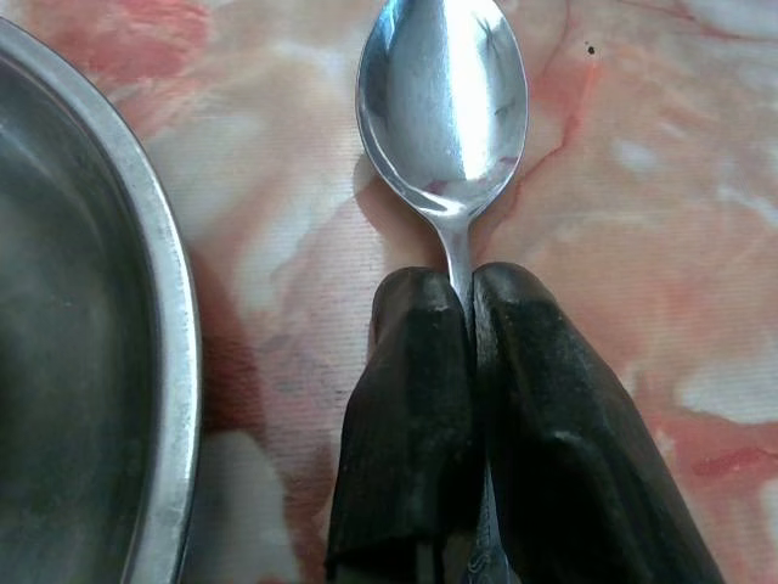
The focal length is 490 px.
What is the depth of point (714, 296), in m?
0.114
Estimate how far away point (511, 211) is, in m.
0.125
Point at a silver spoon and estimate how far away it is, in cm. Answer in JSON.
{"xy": [441, 82], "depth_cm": 11.4}
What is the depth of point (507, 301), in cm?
7.7
